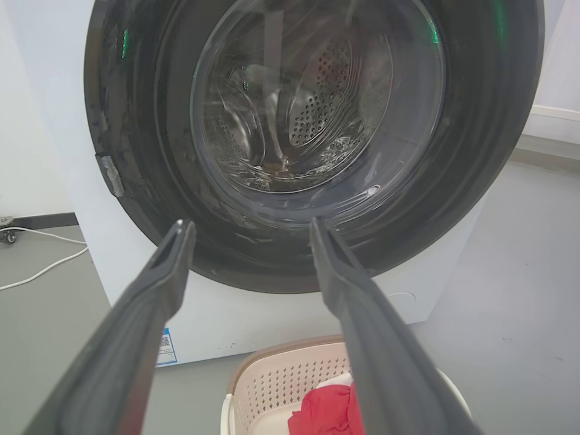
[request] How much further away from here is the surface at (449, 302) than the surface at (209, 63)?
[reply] around 45.7 cm
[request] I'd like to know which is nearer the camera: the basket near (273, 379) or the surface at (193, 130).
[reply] the surface at (193, 130)
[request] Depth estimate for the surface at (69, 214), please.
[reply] around 95.9 cm
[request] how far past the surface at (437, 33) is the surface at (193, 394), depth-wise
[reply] around 21.4 cm
